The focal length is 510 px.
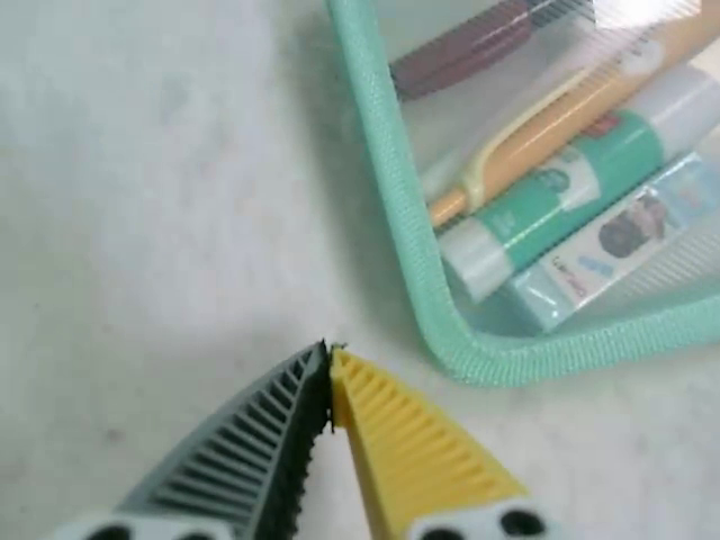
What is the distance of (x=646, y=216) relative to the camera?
0.474ft

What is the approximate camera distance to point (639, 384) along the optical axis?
0.469ft

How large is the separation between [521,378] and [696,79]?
3.98 inches

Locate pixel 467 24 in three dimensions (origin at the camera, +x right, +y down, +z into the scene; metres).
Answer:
(0.033, -0.077, 0.160)

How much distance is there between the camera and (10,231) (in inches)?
6.29

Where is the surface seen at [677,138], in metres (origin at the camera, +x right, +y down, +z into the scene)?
(0.090, -0.038, 0.145)

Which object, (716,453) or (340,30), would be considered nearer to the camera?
(716,453)

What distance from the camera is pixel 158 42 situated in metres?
0.172

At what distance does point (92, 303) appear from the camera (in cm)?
15.8

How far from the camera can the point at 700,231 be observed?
0.476 ft

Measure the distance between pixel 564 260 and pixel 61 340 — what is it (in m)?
0.152

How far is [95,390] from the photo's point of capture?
153mm

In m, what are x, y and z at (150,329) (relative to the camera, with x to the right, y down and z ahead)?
(-0.065, 0.018, 0.156)

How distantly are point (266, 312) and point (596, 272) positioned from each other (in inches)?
3.82

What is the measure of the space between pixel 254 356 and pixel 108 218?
65 millimetres

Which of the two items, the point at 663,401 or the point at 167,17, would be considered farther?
the point at 167,17

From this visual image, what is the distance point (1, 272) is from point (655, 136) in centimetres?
19.9

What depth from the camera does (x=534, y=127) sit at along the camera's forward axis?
5.93 inches

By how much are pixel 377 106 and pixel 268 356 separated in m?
0.083

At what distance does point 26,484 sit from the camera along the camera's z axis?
0.488ft
